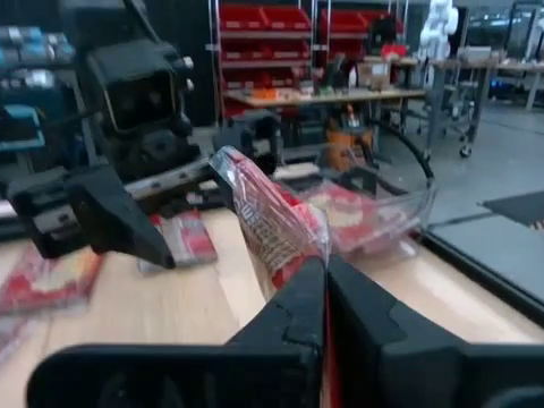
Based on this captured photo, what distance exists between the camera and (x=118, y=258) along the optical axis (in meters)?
0.52

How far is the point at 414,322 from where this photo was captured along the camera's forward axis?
0.06 meters

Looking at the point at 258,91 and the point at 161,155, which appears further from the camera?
the point at 258,91

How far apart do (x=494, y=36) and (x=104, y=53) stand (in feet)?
19.39

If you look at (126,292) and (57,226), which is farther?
(126,292)

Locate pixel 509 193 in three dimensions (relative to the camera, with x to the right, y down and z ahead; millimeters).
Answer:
(1874, -84, 2820)

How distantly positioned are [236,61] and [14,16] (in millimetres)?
1934

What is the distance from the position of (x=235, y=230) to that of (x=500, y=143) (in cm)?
452.0

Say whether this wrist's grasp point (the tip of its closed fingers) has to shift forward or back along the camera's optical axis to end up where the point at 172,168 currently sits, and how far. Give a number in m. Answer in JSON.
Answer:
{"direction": "forward", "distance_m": 0.158}

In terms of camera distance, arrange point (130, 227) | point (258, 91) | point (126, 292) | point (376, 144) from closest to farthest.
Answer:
point (130, 227) < point (126, 292) < point (258, 91) < point (376, 144)

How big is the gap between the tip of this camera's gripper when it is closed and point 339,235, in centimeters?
37.2

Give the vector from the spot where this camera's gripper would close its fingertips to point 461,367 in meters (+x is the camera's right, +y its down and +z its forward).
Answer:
(0.005, -0.003, -0.073)

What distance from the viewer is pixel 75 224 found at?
24.0 centimetres

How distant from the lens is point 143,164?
0.839 ft

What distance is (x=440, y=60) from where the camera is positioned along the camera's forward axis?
10.352 feet

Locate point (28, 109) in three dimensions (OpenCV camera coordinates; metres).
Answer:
(-1.389, -0.540, 2.126)

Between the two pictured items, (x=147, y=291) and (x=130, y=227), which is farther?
(x=147, y=291)

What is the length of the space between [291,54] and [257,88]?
2.434 feet

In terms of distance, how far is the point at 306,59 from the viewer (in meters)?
4.00

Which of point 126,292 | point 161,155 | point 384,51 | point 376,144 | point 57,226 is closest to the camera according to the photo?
point 57,226

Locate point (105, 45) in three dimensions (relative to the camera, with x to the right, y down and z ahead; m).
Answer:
(-0.118, -0.113, 0.264)

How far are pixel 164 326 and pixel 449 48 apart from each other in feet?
11.90

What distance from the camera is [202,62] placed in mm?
3861

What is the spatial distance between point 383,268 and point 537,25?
19.827 ft

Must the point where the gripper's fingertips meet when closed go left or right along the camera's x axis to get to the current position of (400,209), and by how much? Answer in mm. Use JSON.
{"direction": "right", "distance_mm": 152}

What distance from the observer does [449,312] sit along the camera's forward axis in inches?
15.82

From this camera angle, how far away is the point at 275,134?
0.28 meters
